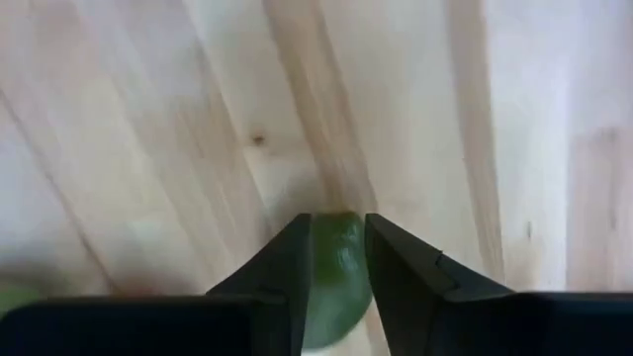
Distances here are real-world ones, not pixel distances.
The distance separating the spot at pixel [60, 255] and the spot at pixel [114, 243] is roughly 28 mm.
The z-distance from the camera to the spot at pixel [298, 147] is 164 mm.
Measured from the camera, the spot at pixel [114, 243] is 169 mm away.
